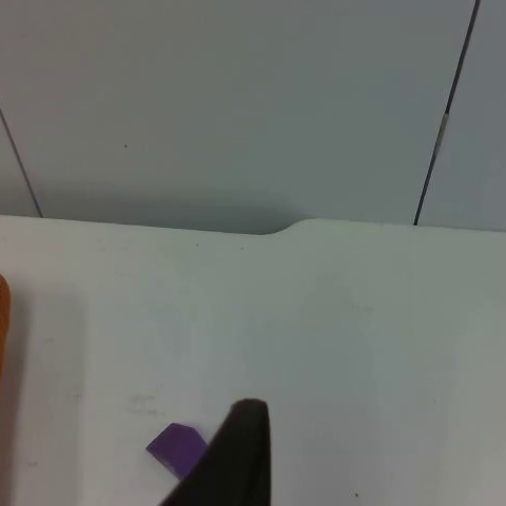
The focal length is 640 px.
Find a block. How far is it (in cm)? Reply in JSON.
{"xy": [177, 448], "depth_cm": 49.3}
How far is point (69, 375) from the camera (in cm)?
55.3
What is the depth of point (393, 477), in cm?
50.5
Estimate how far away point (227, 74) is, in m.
0.542
